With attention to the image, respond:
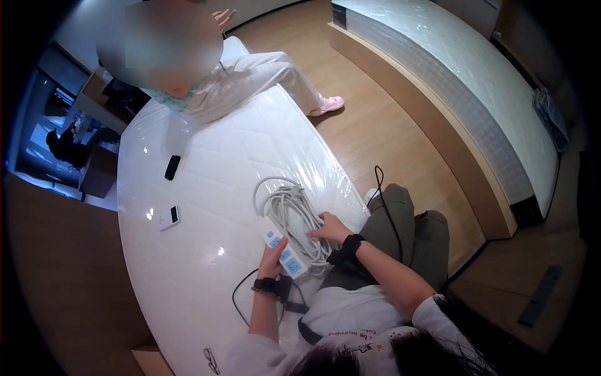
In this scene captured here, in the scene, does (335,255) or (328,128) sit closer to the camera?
(335,255)

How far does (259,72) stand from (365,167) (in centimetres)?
77.0

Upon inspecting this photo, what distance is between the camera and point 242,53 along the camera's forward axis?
0.81 metres

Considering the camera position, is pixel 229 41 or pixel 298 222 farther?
pixel 229 41

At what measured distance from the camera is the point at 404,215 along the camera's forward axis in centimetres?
44.3

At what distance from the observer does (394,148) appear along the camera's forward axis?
1.05 m

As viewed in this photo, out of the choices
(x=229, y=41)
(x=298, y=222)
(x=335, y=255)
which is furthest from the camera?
(x=229, y=41)

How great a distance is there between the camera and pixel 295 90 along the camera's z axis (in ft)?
2.60

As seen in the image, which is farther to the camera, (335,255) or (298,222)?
(298,222)

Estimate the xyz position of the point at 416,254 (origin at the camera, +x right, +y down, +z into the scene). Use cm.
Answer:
(31.6, 16.0, 43.1)

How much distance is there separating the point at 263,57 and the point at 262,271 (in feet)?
2.87

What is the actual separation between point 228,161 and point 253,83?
0.34 metres

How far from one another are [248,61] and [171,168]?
1.927 ft

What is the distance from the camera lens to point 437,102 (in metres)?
0.78

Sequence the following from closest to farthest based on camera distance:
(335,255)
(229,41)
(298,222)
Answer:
(335,255)
(298,222)
(229,41)

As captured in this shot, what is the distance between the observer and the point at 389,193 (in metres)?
0.48

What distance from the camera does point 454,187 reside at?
0.84 m

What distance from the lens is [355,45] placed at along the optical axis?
103.7cm

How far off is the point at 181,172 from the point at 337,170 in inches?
23.96

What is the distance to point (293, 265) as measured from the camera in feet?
1.48

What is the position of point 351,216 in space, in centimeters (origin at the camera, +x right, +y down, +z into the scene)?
(14.5, 5.9, 52.2)

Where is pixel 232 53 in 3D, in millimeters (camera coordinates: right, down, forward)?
(-403, -847, 867)

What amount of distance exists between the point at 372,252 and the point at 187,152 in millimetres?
769
